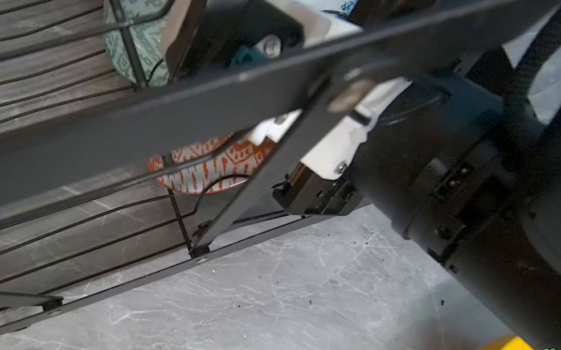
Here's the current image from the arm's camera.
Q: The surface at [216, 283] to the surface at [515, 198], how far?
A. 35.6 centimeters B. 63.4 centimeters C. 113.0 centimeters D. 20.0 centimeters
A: D
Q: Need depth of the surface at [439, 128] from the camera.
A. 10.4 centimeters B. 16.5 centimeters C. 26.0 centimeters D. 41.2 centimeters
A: B
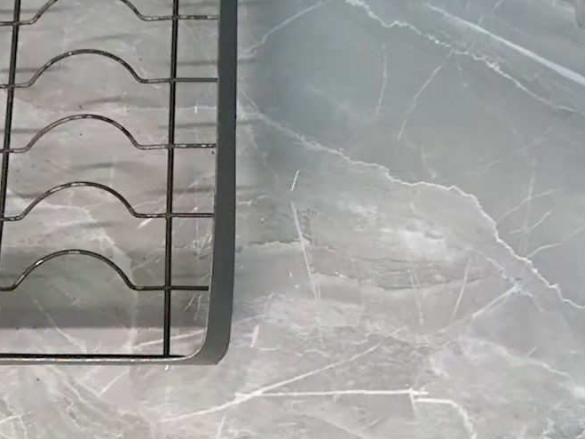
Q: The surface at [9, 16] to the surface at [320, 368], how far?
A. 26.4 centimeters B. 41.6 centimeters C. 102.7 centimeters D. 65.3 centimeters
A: A
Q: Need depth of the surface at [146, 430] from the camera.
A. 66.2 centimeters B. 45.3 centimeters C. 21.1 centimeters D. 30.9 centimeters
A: D
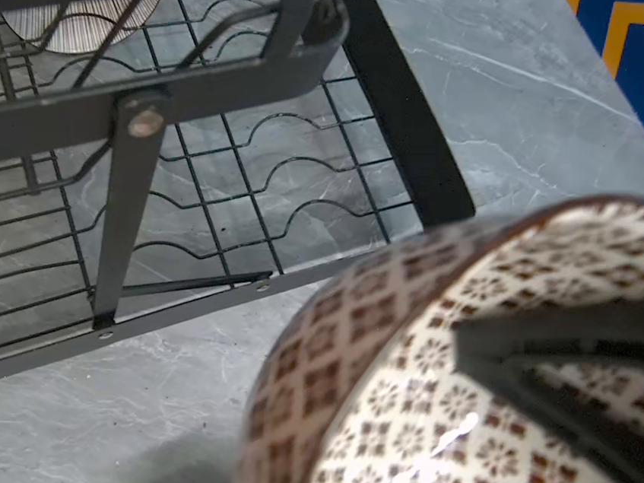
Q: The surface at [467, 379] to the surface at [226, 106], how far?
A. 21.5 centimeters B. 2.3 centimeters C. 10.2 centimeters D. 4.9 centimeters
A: C
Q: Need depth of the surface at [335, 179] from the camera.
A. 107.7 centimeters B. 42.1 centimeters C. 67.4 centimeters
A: B
